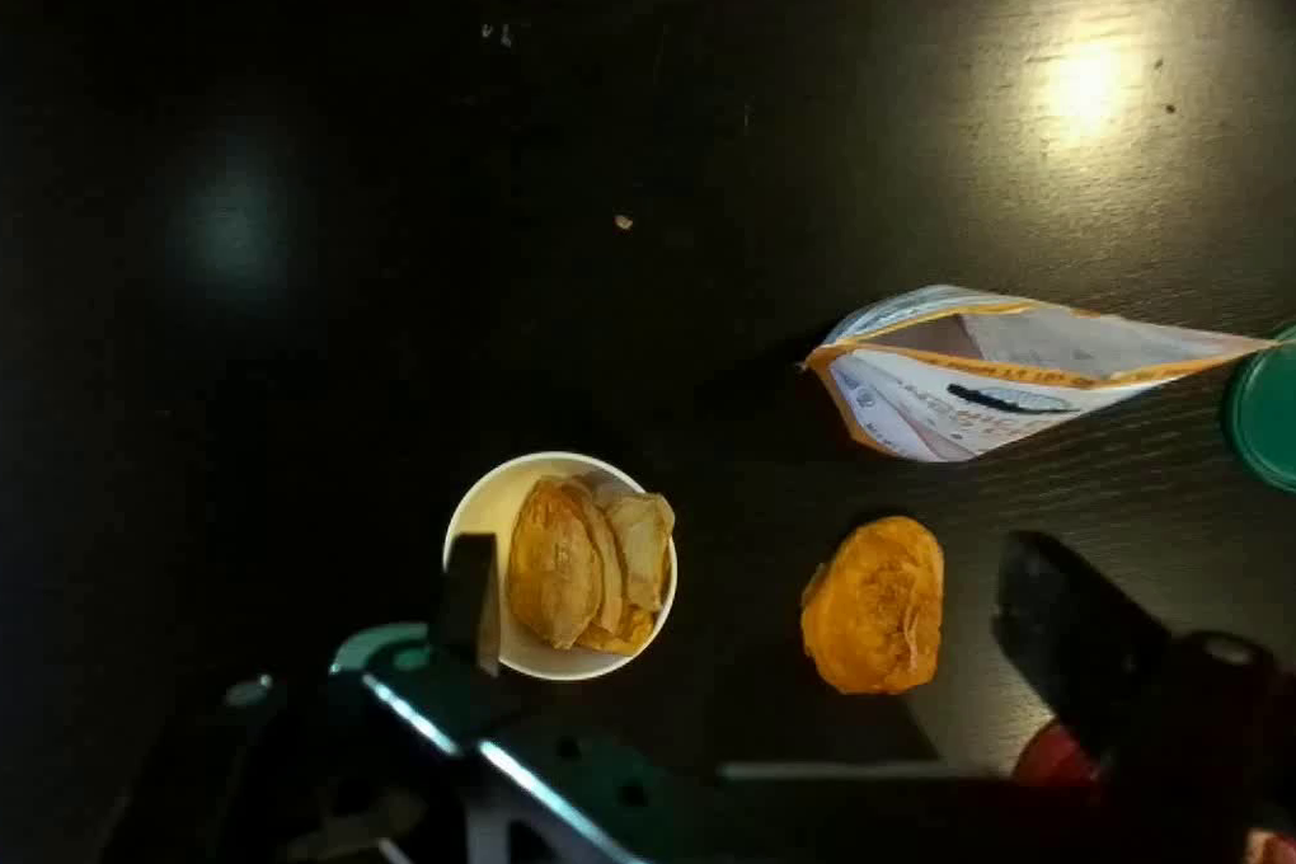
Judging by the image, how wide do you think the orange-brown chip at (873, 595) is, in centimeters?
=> Probably around 7.1 cm.
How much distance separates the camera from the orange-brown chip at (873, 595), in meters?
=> It's 0.492 m away.
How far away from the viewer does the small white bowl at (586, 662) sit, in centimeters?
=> Depth: 46.7 cm.
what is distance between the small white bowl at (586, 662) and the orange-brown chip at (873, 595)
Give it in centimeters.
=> My estimate is 15.6 cm.
